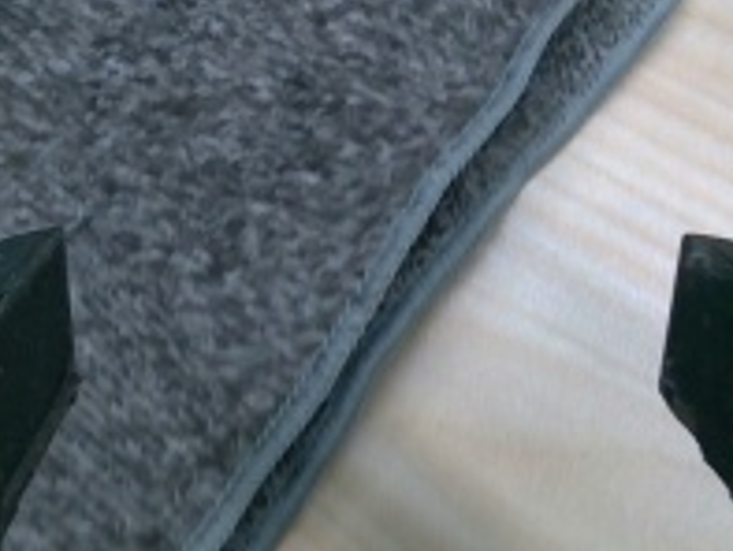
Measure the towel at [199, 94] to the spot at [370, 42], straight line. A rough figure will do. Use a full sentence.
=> The spot at [370, 42] lies at a distance from the towel at [199, 94] of about 38 millimeters.
